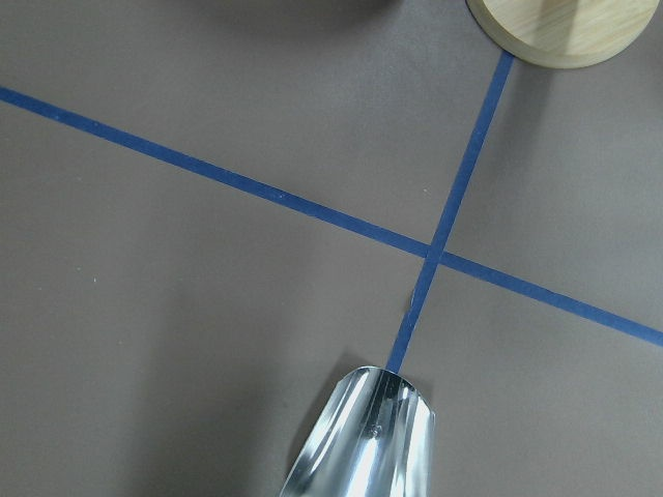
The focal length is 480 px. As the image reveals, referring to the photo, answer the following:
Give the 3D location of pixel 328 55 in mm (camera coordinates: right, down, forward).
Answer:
(-3, -139, 346)

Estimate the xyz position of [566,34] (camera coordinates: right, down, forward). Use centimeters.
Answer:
(16.6, -15.1, 33.9)

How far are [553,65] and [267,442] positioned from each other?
0.339 metres

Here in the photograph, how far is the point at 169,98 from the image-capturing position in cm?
34.2

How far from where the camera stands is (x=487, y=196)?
345 millimetres

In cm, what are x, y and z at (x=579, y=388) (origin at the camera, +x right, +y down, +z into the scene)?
(17.7, 10.2, 34.3)

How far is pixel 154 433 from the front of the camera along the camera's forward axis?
33.4 centimetres

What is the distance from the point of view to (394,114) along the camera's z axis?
34.6cm

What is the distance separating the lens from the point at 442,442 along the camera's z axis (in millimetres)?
339

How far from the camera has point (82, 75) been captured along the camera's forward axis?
1.119ft

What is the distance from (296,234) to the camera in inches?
13.43

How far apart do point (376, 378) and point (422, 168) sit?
152 mm

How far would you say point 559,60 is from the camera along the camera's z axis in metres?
0.344

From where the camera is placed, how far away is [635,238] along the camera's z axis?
0.347 metres

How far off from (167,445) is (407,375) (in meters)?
0.175

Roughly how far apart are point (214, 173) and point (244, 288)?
0.085 metres

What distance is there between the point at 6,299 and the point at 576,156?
419 mm

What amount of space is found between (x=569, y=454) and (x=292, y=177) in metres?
0.279
